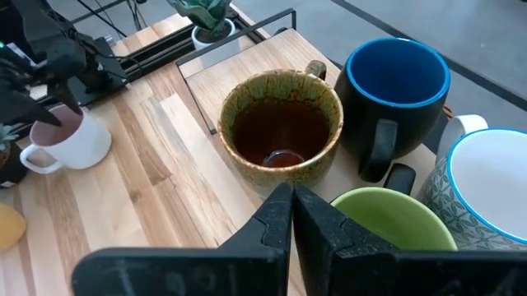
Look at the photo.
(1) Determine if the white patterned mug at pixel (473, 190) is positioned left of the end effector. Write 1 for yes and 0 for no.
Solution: 0
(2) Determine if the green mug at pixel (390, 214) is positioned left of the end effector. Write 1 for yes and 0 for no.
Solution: 0
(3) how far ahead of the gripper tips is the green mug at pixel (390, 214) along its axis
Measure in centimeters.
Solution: ~7.1cm
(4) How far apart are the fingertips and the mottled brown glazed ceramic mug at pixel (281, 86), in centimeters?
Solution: ~15.4cm
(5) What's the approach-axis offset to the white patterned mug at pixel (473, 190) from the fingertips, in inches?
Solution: ~2.0in
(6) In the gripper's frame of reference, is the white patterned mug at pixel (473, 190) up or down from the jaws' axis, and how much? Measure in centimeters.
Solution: 2.6cm down
